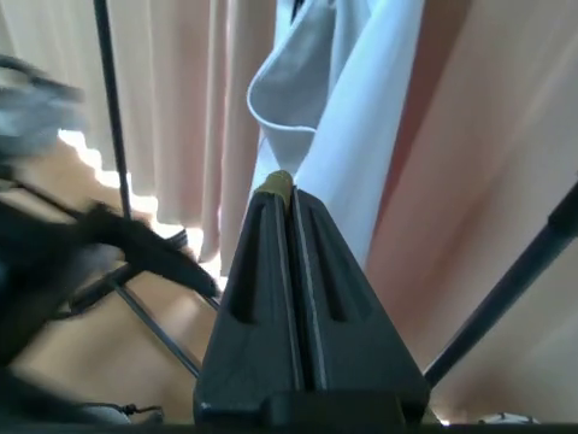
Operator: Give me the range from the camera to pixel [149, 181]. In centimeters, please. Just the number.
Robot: 109.4
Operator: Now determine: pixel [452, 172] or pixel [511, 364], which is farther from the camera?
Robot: pixel [511, 364]
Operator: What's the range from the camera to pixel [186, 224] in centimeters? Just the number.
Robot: 109.1
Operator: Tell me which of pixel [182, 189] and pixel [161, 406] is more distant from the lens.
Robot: pixel [182, 189]
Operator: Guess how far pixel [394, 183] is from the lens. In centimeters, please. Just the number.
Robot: 66.8
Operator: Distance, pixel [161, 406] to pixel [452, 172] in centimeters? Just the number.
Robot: 77.9
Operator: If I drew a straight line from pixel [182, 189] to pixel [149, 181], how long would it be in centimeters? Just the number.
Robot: 15.0
